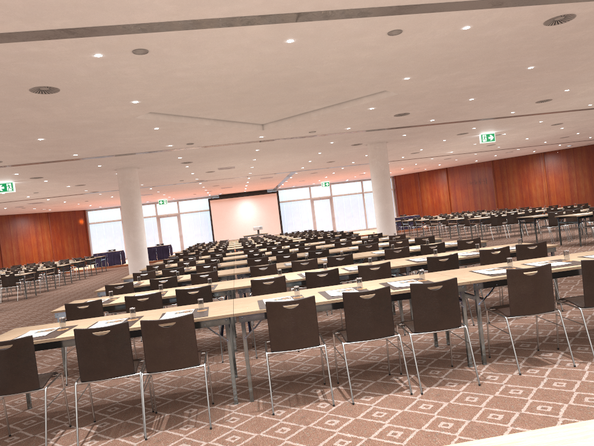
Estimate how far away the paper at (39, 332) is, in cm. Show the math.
Endpoints: (14, 338), (58, 328)
Real span ≈ 42.9 cm
Span in pixels = √((58 - 14)² + (338 - 328)²) = 45 px
Focal length ≈ 510 px
Distance from the camera = focal length · real span / span in pixels = 510 · 42.9 / 45 = 486.2 cm
